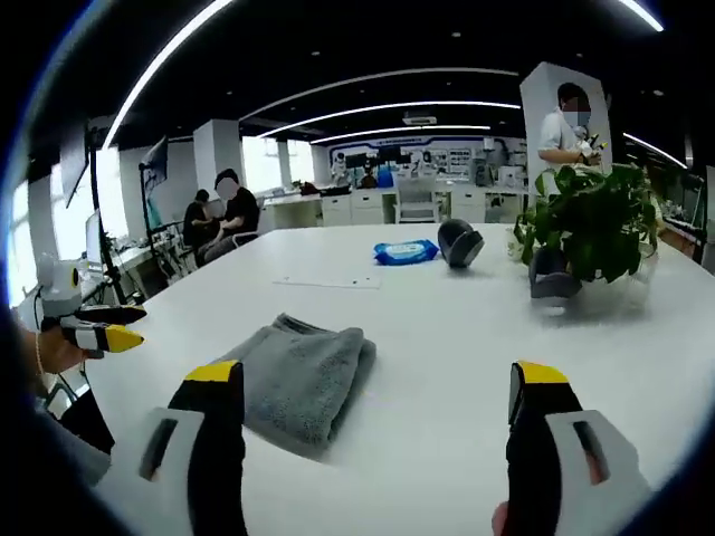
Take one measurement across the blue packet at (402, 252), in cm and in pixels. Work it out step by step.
Real size ≈ 17.9 cm
Endpoints: (374, 256), (438, 249)
Size in the image = √((438 - 374)² + (256 - 249)²) = 64 px
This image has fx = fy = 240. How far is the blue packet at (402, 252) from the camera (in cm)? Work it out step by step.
Depth = focal length × real size / size in the image = 240 × 17.9 / 64 = 67.1 cm
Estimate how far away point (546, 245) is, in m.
0.395
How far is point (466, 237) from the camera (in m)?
0.514
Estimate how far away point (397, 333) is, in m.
0.373
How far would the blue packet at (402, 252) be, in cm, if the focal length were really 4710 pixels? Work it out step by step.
Depth = focal length × real size / size in the image = 4710 × 17.9 / 64 = 1317.3 cm
